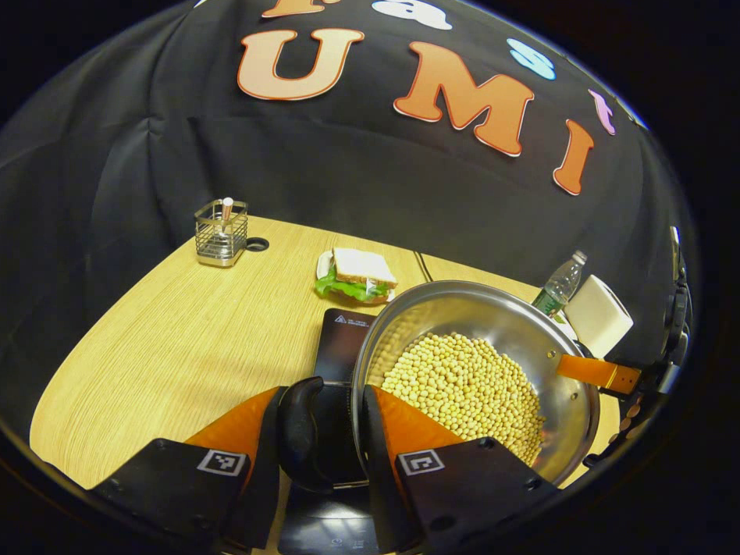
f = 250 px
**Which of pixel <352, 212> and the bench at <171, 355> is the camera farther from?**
Pixel <352, 212>.

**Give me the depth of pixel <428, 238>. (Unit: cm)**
69.3 centimeters.

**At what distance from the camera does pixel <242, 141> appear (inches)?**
19.6 inches.

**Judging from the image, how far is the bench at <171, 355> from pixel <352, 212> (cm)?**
56.6 centimeters.

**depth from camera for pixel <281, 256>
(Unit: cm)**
46.2 centimeters.

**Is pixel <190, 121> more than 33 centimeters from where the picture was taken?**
Yes.

